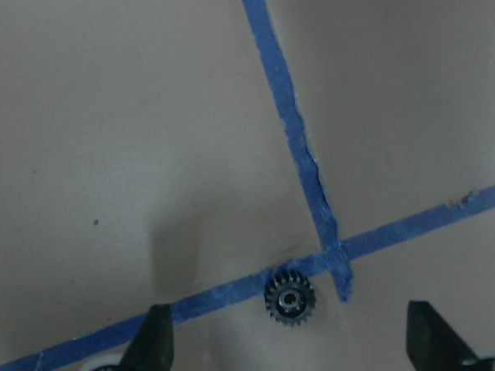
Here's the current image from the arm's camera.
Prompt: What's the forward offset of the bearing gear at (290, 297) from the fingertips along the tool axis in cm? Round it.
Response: 1

